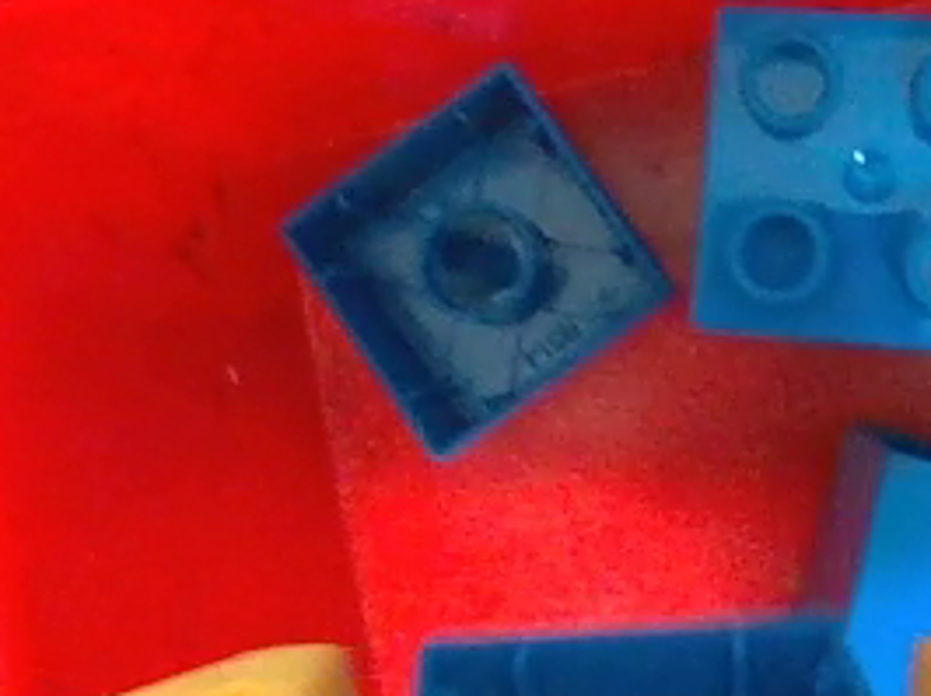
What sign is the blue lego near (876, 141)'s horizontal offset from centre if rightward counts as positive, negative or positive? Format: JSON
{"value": "positive"}
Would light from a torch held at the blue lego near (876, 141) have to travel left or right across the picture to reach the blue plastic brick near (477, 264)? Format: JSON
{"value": "left"}
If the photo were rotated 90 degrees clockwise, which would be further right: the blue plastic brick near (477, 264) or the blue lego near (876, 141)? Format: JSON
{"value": "the blue lego"}
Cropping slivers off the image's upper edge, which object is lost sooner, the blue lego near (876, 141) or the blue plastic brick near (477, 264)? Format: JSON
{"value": "the blue lego"}
